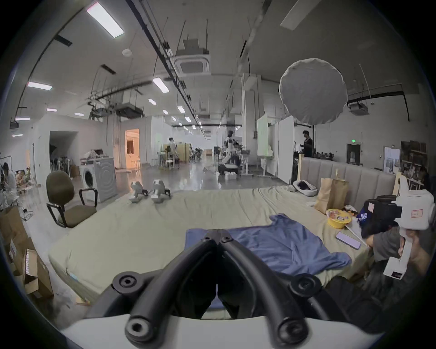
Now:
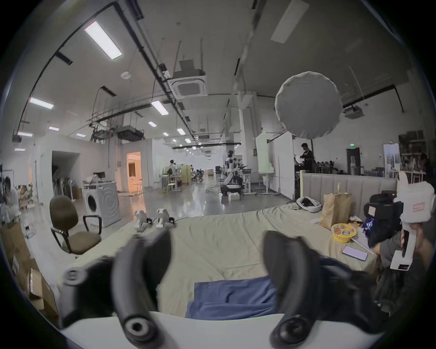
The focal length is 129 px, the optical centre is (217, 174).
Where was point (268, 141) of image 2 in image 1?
[269, 125]
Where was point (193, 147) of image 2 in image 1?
[193, 126]
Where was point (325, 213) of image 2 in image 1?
[321, 196]
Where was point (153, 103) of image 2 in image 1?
[154, 80]
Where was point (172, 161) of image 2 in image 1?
[170, 139]
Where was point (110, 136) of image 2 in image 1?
[109, 114]
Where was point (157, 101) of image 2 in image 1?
[158, 78]
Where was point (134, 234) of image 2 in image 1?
[129, 204]
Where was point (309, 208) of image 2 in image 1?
[305, 191]
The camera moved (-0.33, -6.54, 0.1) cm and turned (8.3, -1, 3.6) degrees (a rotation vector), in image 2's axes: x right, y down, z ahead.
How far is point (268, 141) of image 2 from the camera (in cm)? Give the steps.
Same point in image 1: (269, 125)
Lens distortion: too large to triangulate
Estimated depth: about 447.5 cm
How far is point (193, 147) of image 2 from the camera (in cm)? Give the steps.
Same point in image 1: (193, 126)
Lens distortion: small
Corrected for the turn = (193, 126) rotated by (-8.3, 1, -3.6) degrees = (194, 148)
Disparity in x = 194 - 193 = 1 px, too small to triangulate
Estimated depth: about 751.7 cm
